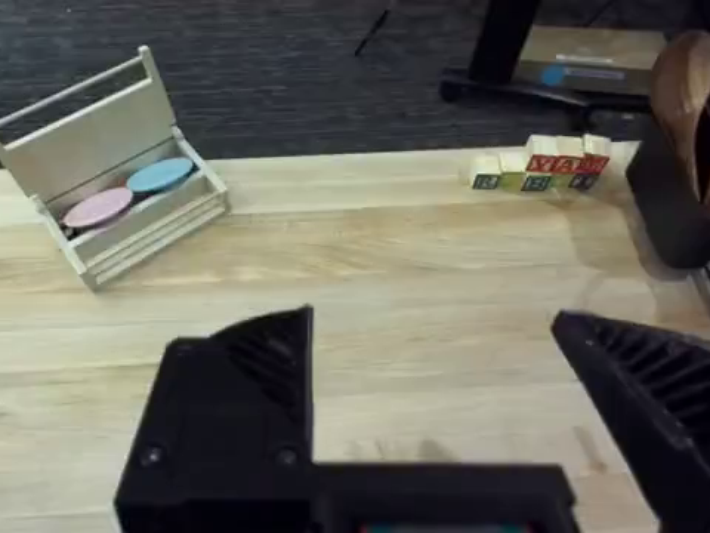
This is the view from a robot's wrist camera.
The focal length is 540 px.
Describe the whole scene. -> A black gripper with open fingers is over a light wooden table. At the back left of the table is a pale wooden tote with a handle, holding a pink disc and a blue disc, and at the back right are some letter blocks beside a dark container with a brown wooden item in it. Beyond the table is a dark grey floor with the black base of some furniture or equipment on it.
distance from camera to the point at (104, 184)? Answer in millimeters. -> 621
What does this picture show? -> It shows an open black gripper above a wooden table with a small wooden tote, letter blocks and a dark container near the table's far side.
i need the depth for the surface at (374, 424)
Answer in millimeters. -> 530
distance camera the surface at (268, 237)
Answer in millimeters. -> 632
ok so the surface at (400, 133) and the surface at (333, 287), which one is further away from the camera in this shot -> surface at (400, 133)
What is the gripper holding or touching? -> Nothing, it's open and empty.
